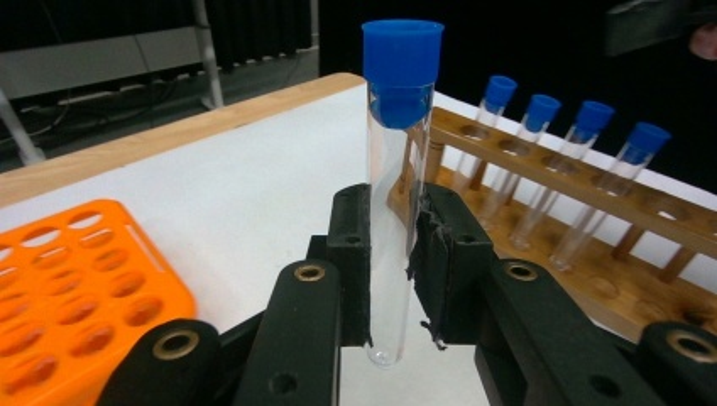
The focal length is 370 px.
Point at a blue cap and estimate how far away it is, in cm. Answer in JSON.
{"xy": [543, 105], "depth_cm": 22.1}
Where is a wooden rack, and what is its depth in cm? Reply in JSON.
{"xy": [631, 293], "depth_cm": 24.7}
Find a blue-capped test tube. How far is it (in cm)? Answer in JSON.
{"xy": [648, 137], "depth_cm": 19.6}
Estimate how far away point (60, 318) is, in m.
0.171
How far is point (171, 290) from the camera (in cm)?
18.7
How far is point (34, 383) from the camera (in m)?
0.149
